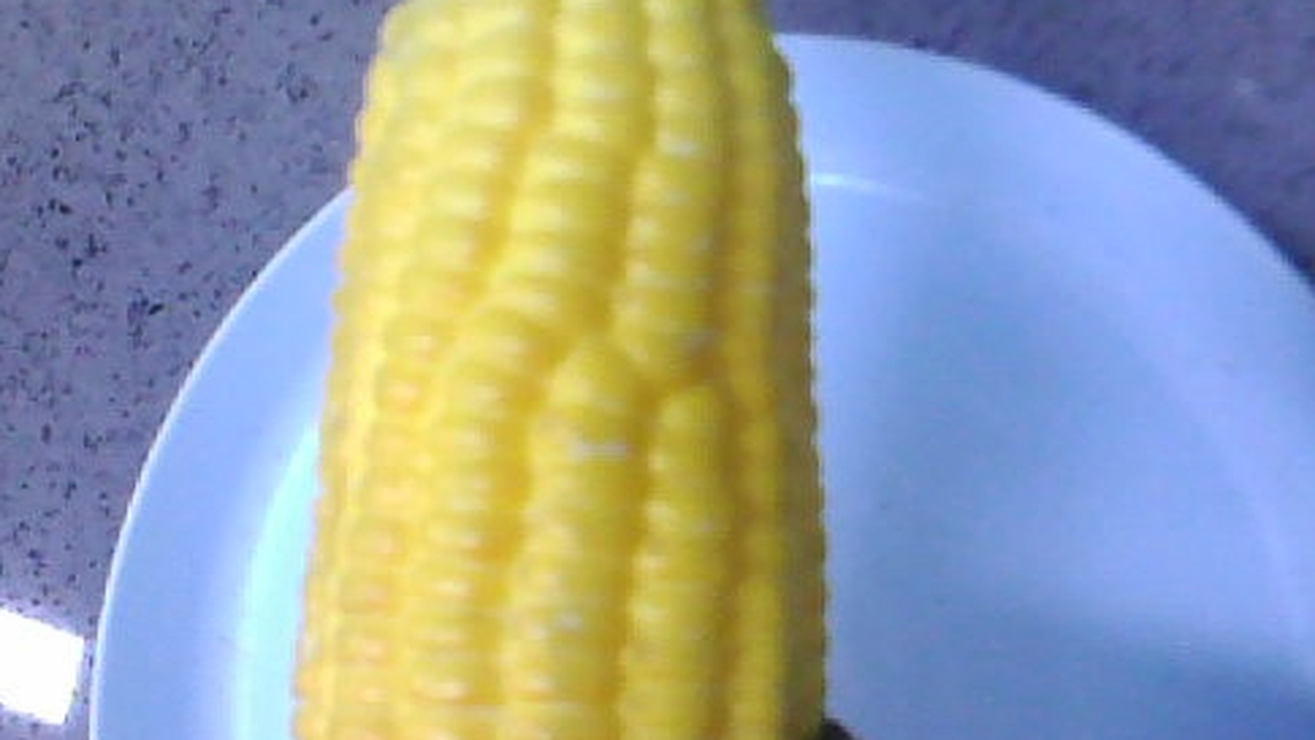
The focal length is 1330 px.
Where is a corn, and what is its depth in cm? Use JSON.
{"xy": [559, 665], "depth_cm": 8.6}
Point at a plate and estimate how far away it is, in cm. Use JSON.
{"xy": [1115, 451], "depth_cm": 16.7}
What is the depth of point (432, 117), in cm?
10.0
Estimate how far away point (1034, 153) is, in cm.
16.9
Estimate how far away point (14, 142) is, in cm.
27.1
